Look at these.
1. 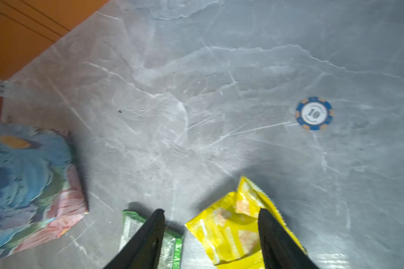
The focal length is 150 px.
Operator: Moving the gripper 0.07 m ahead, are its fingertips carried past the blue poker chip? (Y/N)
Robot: N.
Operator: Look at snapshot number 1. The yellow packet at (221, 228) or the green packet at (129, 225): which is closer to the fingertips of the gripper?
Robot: yellow packet
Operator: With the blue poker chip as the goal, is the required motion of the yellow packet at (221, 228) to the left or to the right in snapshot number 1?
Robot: right
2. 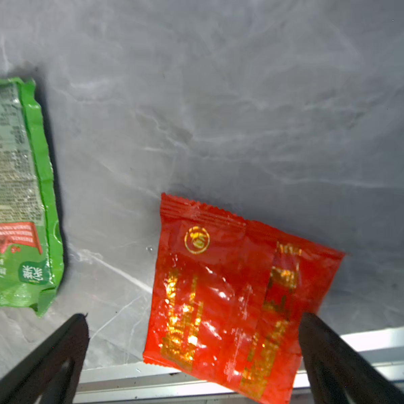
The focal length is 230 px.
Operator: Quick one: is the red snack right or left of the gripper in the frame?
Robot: right
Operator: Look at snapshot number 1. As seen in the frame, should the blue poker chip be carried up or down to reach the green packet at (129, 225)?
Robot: down
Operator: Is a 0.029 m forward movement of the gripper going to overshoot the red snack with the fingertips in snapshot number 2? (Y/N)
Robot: Y.
